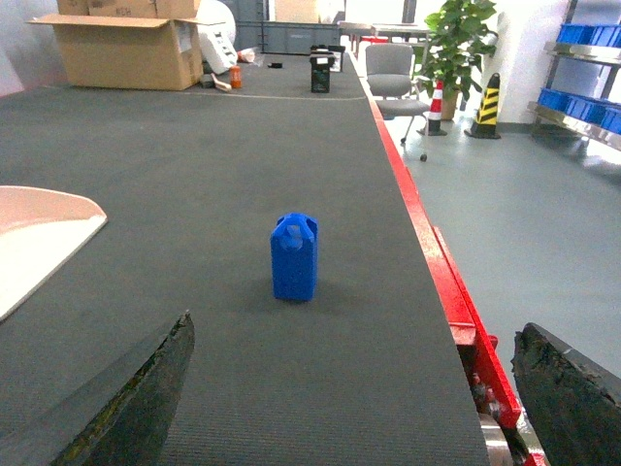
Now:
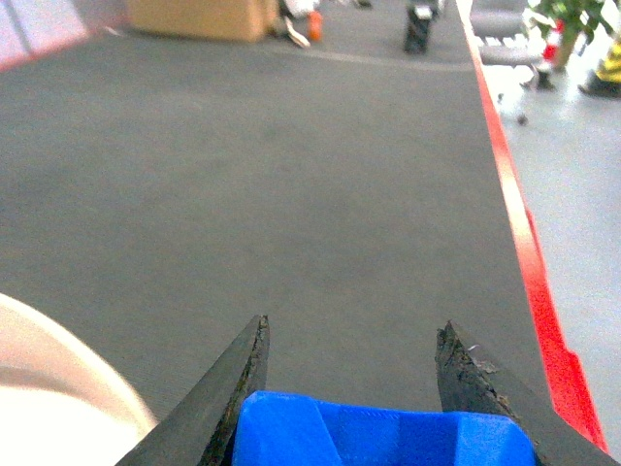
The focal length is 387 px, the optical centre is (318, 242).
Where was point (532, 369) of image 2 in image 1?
[407, 234]
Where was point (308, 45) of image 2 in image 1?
[231, 89]
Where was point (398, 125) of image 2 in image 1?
[308, 131]
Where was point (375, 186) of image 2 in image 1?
[293, 162]
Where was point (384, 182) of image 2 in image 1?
[300, 159]
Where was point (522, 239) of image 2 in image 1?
[402, 180]
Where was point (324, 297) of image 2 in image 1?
[260, 215]
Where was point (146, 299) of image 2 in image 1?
[121, 226]
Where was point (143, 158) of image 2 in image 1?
[99, 158]
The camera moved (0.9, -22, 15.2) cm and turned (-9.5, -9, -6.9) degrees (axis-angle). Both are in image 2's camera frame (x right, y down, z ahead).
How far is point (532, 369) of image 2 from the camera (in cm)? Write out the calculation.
Match in image 1: (407, 234)
Lens distortion: small
Corrected for the turn = (407, 234) rotated by (9.5, 9, 6.9) degrees = (480, 182)
Parallax in y = 182 - 369 = -187 px
Pixels from centre = 182 - 242 = -60 px
Depth = (focal length · move down - pixels from centre · move ahead) / parallax = (387 · (-22) - (-60) · 15.2) / (-187) = (-8514 - (-912)) / (-187) = -7602 / (-187) = 40.7 cm
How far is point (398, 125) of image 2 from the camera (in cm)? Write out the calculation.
Match in image 1: (308, 131)
Lens distortion: small
Corrected for the turn = (308, 131) rotated by (9.5, 9, 6.9) degrees = (389, 59)
Parallax in y = 59 - 125 = -66 px
Pixels from centre = 59 - 242 = -183 px
Depth = (focal length · move down - pixels from centre · move ahead) / parallax = (387 · (-22) - (-183) · 15.2) / (-66) = (-8514 - (-2781.6)) / (-66) = -5732.4 / (-66) = 86.9 cm
